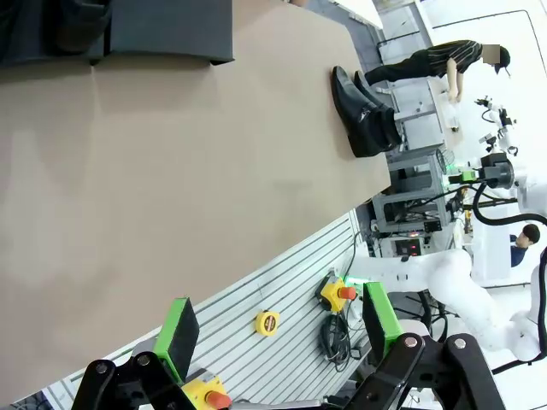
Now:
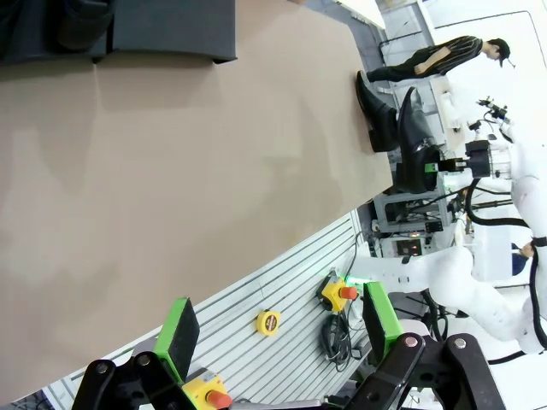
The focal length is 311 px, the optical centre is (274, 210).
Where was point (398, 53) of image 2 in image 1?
[396, 53]
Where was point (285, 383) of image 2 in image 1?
[285, 384]
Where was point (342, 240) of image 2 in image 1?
[341, 240]
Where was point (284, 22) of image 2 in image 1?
[281, 23]
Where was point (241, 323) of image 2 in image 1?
[240, 323]
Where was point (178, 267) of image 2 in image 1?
[176, 268]
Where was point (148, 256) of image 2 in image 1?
[147, 257]
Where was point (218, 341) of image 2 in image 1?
[217, 341]
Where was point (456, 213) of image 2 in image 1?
[455, 213]
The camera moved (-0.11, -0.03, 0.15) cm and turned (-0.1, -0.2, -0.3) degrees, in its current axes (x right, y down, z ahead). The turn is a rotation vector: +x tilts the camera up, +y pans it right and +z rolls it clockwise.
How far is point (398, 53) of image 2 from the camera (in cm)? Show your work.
Match in image 1: (396, 53)
Lens distortion: too large to triangulate
Estimated depth ~ 350.6 cm
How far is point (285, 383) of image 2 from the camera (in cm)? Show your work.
Match in image 1: (285, 384)
Lens distortion: too large to triangulate
Estimated depth ~ 75.9 cm
